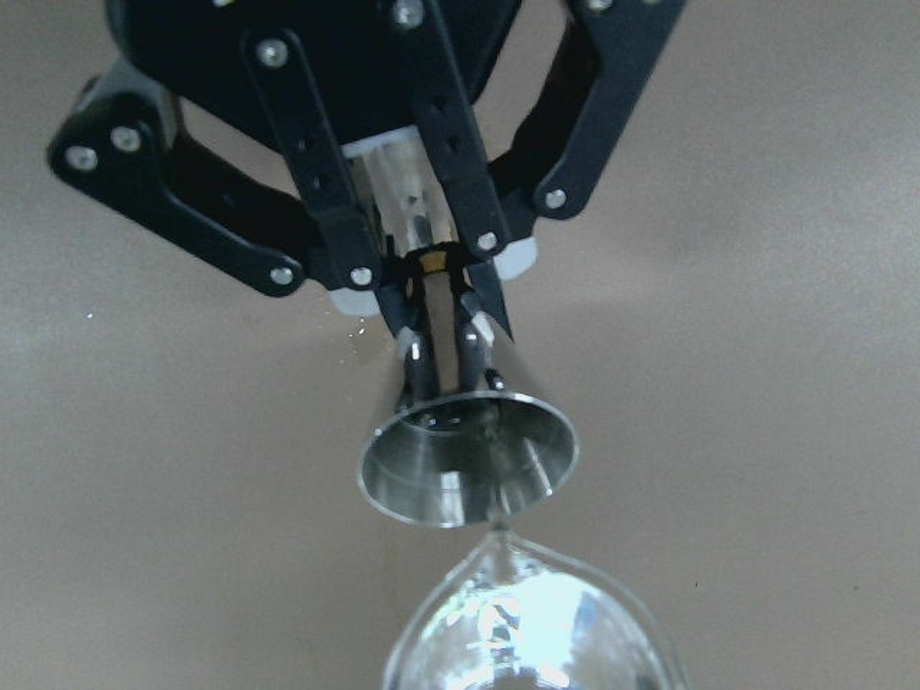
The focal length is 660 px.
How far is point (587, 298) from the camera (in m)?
0.321
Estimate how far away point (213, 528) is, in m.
0.372
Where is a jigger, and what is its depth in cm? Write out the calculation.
Position in the image: (467, 446)
Opposite edges: (449, 526), (505, 333)
Size in the image = sqrt((505 - 449)**2 + (526 - 333)**2) = 201 px
Actual size ~ 5.0 cm
Distance from the camera = focal length * actual size / size in the image = 660 * 5.0 / 201 = 16.4 cm
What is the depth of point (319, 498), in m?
0.365
